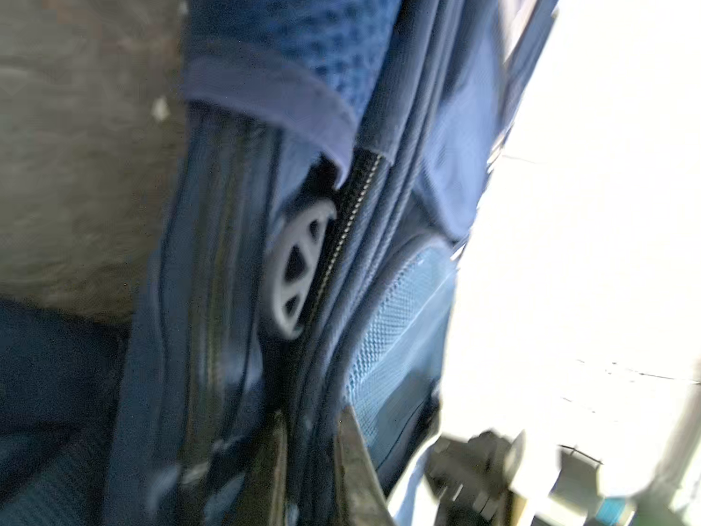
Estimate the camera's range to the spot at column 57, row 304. 6.5 centimetres
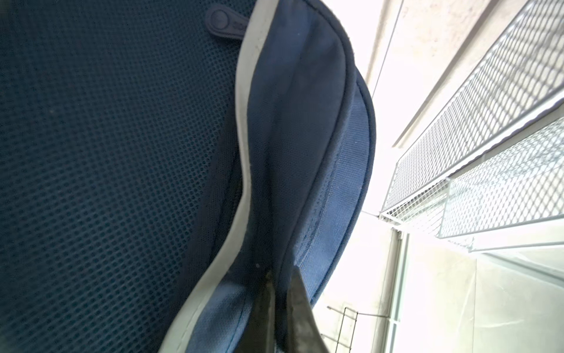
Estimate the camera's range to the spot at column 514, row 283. 61.9 centimetres
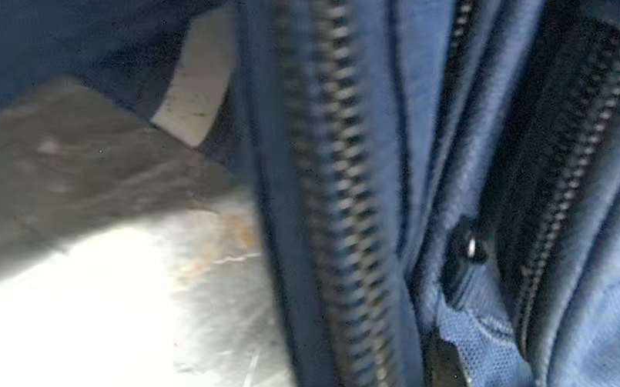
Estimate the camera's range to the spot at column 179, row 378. 13.2 centimetres
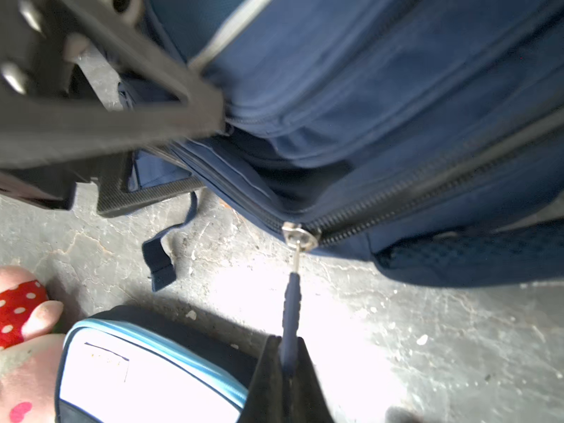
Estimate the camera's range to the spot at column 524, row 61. 7.8 centimetres
